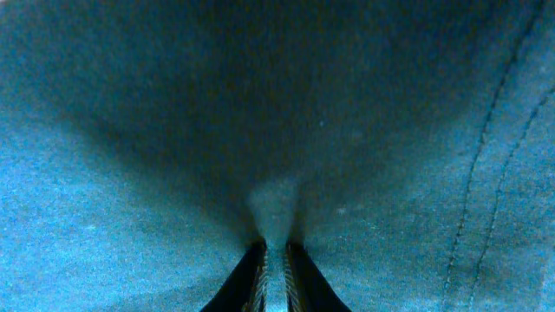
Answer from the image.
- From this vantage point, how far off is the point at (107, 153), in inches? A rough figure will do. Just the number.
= 3
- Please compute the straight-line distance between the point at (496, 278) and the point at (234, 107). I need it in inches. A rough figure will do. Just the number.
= 4
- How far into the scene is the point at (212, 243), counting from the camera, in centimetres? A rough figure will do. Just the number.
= 9
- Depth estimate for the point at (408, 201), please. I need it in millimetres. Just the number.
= 79
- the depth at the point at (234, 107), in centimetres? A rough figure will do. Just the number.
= 6
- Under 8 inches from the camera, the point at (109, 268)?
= Yes.
